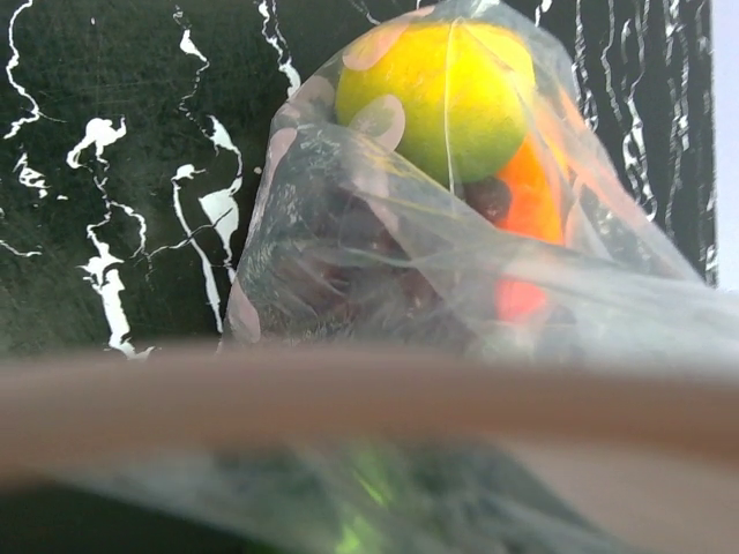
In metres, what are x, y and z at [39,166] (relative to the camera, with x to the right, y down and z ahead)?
(-0.110, -0.038, 0.148)

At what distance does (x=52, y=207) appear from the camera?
5.94 inches

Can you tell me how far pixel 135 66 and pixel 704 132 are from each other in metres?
0.432

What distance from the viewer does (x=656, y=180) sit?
1.136 feet

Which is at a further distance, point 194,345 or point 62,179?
point 194,345

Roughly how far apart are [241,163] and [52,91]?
0.065 metres

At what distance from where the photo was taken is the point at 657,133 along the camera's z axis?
0.341 m

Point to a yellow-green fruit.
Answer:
[439, 94]

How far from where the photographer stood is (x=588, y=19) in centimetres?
28.6

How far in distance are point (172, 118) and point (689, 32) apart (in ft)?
1.306

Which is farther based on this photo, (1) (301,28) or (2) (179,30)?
(1) (301,28)

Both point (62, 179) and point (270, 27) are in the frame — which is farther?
point (270, 27)

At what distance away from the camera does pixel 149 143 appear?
0.164m

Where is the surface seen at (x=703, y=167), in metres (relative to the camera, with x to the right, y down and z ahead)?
(0.287, -0.098, 0.384)

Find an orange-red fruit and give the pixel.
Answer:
(534, 196)

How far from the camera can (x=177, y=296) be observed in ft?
0.571

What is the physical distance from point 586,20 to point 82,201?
0.306 m

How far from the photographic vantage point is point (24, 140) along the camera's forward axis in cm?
14.6

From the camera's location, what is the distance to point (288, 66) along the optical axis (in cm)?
18.9
